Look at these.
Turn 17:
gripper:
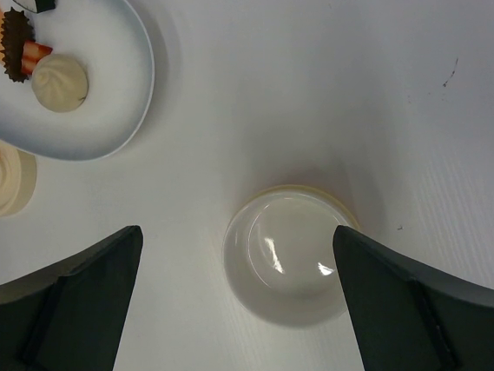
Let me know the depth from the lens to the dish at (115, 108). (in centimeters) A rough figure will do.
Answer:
35 centimeters
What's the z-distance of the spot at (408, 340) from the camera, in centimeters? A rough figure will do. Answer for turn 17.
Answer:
9 centimeters
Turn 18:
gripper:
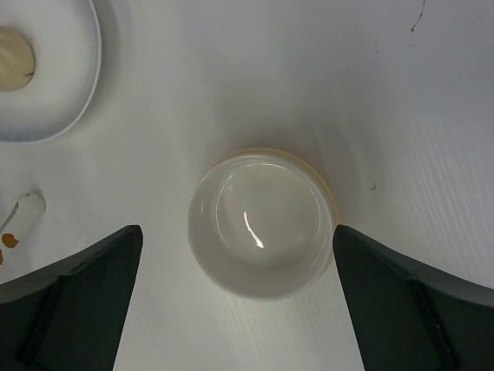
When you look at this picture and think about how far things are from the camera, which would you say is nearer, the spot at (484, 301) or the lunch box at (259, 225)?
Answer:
the spot at (484, 301)
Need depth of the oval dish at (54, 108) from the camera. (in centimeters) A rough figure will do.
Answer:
33 centimeters
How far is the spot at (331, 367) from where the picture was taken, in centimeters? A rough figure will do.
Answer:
30 centimeters
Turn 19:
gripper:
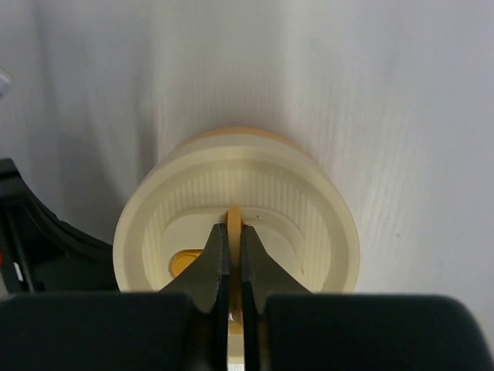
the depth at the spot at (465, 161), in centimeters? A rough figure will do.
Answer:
21 centimeters
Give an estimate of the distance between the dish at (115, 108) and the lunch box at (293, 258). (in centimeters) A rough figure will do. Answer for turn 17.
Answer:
24 centimeters
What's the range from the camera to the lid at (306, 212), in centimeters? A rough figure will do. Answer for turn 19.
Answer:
15 centimeters
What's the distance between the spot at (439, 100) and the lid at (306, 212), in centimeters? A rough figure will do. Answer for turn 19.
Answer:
12 centimeters
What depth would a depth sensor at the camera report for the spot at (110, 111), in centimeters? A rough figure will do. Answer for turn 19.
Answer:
20 centimeters
